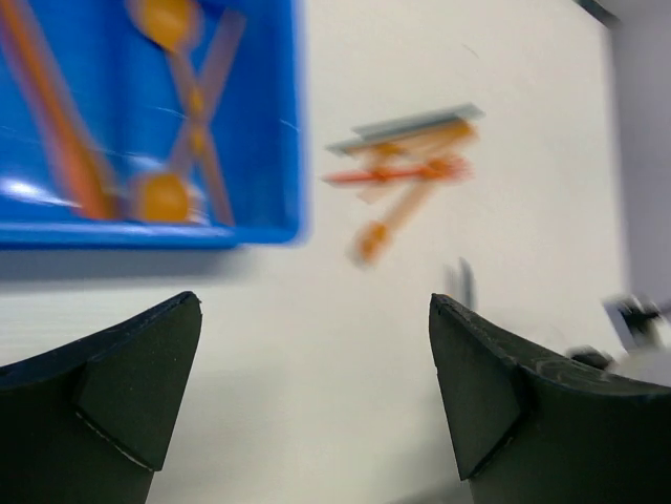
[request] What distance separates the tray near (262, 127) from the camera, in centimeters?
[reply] 28.1
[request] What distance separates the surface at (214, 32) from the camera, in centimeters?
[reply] 30.3
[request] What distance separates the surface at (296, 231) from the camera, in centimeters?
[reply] 24.3
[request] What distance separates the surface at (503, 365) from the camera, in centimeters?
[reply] 8.4
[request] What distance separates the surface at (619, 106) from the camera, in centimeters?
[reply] 76.0
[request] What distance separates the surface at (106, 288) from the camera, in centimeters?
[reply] 25.7
